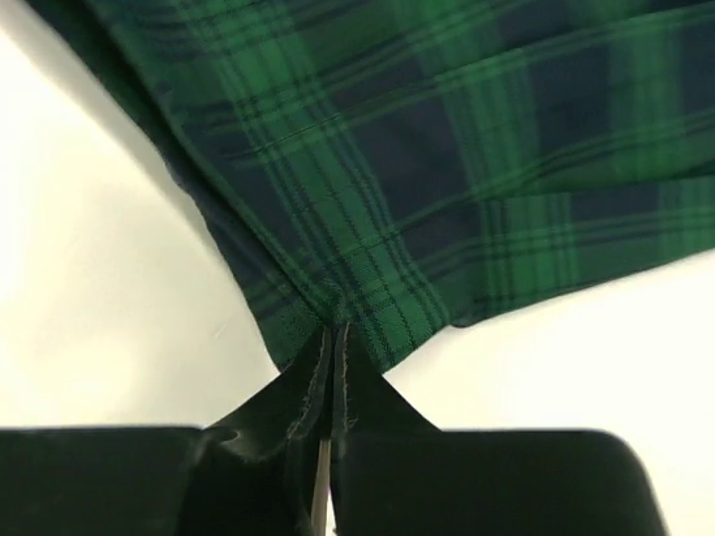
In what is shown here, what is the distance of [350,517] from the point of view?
0.03m

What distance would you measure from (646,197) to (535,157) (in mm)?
53

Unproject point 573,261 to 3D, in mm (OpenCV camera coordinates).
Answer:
(89, -3, 215)

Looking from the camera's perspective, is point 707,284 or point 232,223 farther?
point 707,284

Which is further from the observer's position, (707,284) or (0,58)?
(707,284)

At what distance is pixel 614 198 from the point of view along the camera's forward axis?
0.21 meters

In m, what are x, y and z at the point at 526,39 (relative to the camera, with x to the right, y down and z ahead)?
(0.064, -0.086, 0.197)

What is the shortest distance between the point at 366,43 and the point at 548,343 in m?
0.14

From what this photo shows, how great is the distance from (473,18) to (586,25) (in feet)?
0.15

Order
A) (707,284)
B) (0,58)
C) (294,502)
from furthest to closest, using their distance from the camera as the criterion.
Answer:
(707,284), (0,58), (294,502)

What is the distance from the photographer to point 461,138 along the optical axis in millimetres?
198

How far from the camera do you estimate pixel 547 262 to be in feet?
0.70

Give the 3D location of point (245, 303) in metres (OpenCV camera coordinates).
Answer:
(-0.041, 0.013, 0.191)

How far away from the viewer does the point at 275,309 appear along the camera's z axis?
183 mm

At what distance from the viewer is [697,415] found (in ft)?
0.82

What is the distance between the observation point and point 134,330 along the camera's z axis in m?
0.18

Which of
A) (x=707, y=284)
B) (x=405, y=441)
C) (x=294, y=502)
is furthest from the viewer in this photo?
(x=707, y=284)

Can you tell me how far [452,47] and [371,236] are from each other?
76 mm

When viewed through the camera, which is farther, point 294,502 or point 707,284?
point 707,284

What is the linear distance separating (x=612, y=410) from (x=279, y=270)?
16.5 centimetres

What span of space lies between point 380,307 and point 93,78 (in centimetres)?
12.6

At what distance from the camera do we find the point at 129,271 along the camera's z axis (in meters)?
0.18

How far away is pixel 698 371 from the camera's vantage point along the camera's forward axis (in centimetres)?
24.9
